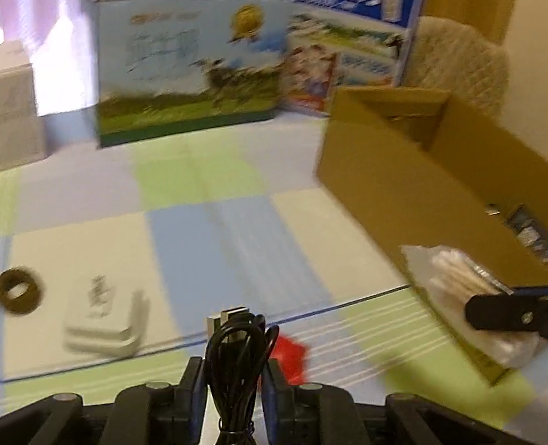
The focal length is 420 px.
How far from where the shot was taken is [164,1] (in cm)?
44.7

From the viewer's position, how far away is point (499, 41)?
0.906 metres

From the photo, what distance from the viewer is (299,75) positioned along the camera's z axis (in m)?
0.664

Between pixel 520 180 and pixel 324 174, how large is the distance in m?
0.263

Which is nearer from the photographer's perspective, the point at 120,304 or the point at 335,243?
the point at 120,304

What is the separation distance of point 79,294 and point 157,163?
258 millimetres

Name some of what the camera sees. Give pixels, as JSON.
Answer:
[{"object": "coiled black USB cable", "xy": [236, 358]}]

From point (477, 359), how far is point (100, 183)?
17.53 inches

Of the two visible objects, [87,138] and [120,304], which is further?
[87,138]

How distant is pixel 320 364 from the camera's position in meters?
0.334

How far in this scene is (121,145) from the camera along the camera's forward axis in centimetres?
53.7

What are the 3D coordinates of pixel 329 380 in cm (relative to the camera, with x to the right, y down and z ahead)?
(4.6, 12.6, 32.3)

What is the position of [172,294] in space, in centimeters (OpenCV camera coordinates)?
(-8.9, 6.3, 36.3)

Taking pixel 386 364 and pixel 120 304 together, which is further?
pixel 386 364

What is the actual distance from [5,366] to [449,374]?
1.245ft

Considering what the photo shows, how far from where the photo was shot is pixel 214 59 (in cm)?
53.8

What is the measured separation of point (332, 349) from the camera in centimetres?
34.7

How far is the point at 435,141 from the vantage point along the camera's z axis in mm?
610
